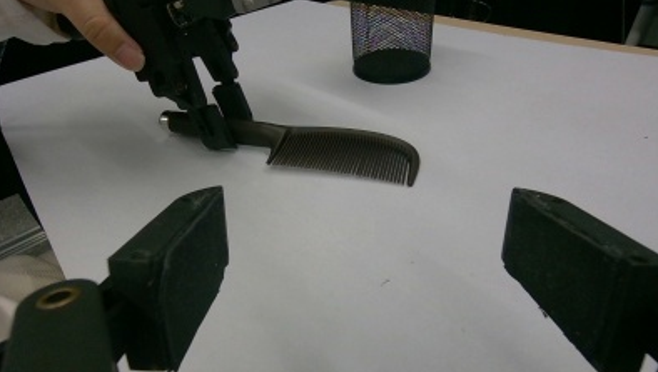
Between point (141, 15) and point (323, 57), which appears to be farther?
point (323, 57)

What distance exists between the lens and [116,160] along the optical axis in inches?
11.72

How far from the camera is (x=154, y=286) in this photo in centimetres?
6.5

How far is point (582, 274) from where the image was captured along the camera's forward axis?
0.073 meters

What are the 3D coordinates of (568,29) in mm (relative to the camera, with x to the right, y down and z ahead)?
(1105, -724, 1640)

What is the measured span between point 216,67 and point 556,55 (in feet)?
1.132

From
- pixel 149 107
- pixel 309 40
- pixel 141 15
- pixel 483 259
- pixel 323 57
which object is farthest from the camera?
pixel 309 40

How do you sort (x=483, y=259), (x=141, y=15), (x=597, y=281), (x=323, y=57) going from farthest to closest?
(x=323, y=57), (x=141, y=15), (x=483, y=259), (x=597, y=281)

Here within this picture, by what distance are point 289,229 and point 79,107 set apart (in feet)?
1.021

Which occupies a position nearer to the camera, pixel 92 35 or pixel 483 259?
pixel 483 259

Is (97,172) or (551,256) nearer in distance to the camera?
(551,256)

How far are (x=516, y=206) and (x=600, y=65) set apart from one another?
1.175 feet

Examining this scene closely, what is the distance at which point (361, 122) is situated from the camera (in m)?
0.309

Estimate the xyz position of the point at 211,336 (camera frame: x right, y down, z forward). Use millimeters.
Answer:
(-55, 70, 171)

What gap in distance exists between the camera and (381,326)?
0.167 metres

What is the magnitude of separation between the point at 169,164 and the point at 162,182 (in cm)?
2.3

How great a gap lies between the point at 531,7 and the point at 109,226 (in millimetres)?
2036

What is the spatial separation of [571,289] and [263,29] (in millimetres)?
558

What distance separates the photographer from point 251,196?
24.7 centimetres

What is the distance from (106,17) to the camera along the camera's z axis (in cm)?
21.8

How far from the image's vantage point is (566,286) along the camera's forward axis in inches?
3.03

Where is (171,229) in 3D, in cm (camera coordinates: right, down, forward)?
(-3.2, 0.9, 7.5)

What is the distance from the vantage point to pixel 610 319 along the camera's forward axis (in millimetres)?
67
